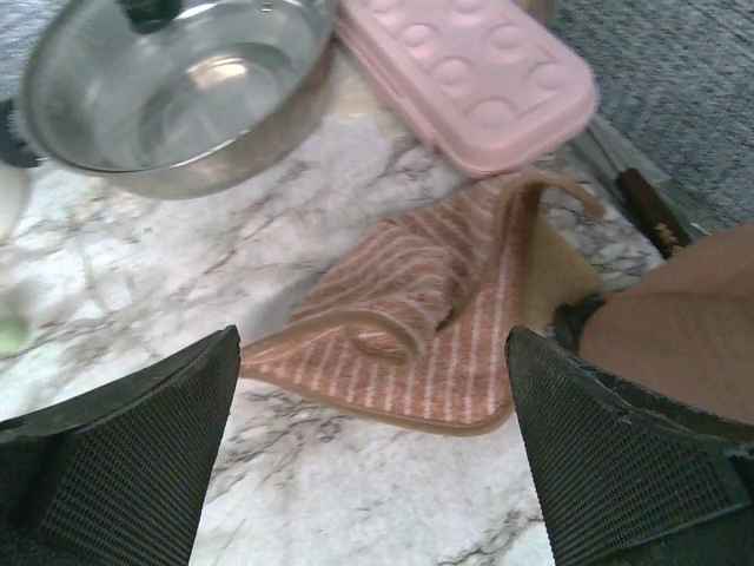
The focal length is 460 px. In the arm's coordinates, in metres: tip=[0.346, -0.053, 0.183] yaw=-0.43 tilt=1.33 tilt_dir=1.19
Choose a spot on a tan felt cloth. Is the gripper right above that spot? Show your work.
Tan felt cloth: pixel (454, 252)
Going straight down, the gripper lands at: (421, 420)
Gap right in the picture ≈ 0.028 m
Gap up in the picture ≈ 0.100 m
Picture right, in the arm's axes = (cos(yaw), sin(yaw)) = (cos(-0.43), sin(-0.43)) = (0.909, -0.417)
Picture up, in the arm's axes = (-sin(yaw), cos(yaw)) = (0.417, 0.909)
Move = gap right × picture right + gap up × picture up = 0.028 × (0.909, -0.417) + 0.100 × (0.417, 0.909) = (0.067, 0.079) m
Target = tip + move = (0.346, -0.053) + (0.067, 0.079) = (0.413, 0.026) m
Length of the move = √(0.067² + 0.079²) = 0.104 m
Lined up (within 0.02 m)? 0.104 ≥ 0.02, so no
